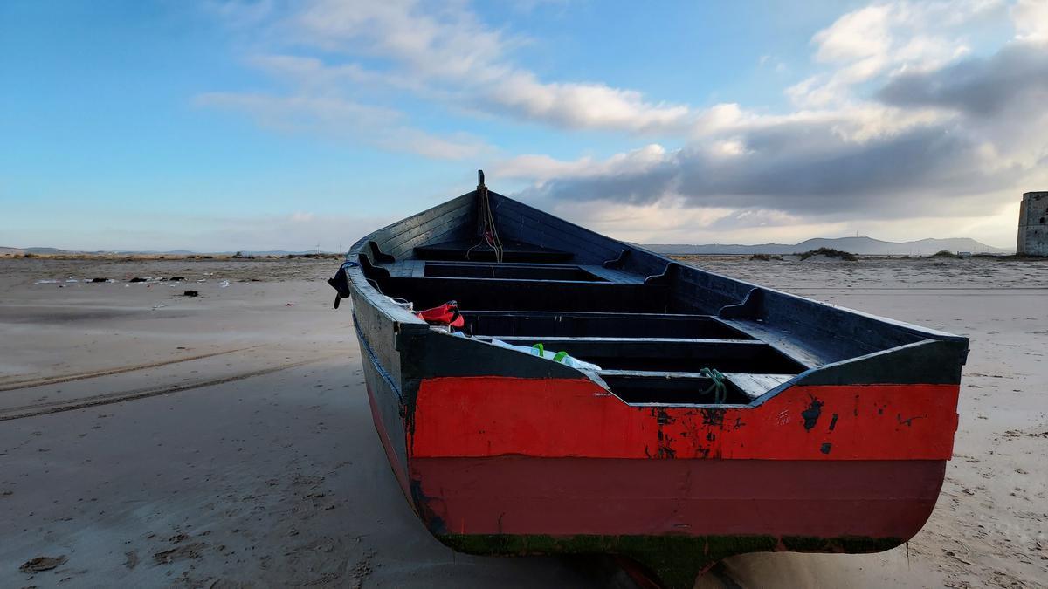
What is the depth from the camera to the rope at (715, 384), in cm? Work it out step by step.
Opposite edges: (712, 368), (715, 403)
Physical size across the line of sight ~ 14.0 cm
Size in pixels = sqrt((715 - 712)**2 + (403 - 368)**2) = 35 px
Focal length ~ 570 px
Depth = focal length * physical size / size in pixels = 570 * 14.0 / 35 = 228.0 cm
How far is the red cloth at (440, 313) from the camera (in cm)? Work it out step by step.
Opposite edges: (416, 315), (462, 315)
Physical size across the line of sight ~ 21.7 cm
Size in pixels = 462 - 416 = 46 px
Depth = focal length * physical size / size in pixels = 570 * 21.7 / 46 = 268.9 cm
